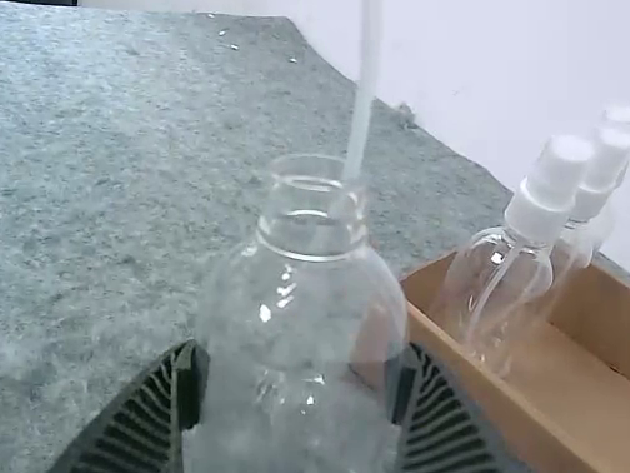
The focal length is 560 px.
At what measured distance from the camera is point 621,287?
1.125ft

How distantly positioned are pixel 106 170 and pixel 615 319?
1.105 ft

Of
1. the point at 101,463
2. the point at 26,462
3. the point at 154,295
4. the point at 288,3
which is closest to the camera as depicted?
the point at 101,463

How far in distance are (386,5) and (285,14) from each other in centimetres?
17.1

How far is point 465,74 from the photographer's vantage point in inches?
23.01

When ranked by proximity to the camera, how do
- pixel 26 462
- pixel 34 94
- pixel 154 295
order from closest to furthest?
pixel 26 462 < pixel 154 295 < pixel 34 94

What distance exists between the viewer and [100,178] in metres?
0.361

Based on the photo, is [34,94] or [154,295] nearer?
[154,295]

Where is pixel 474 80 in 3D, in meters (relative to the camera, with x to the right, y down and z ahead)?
(0.163, -0.159, 0.579)

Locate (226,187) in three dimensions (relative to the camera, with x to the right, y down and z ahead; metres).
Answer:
(-0.062, -0.035, 0.395)

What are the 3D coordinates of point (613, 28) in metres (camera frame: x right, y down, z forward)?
(0.250, -0.174, 0.474)

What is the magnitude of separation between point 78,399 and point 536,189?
225mm

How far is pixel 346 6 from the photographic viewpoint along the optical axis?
0.674m

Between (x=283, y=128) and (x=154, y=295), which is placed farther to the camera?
(x=283, y=128)

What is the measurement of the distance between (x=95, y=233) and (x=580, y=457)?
0.873ft

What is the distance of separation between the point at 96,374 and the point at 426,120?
46.8 centimetres

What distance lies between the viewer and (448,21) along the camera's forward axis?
23.02 inches

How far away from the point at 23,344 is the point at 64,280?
4.4 cm

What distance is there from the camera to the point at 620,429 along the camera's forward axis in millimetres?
323

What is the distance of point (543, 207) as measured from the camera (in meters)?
0.264

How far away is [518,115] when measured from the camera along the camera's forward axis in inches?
21.85

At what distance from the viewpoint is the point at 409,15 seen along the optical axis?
616mm
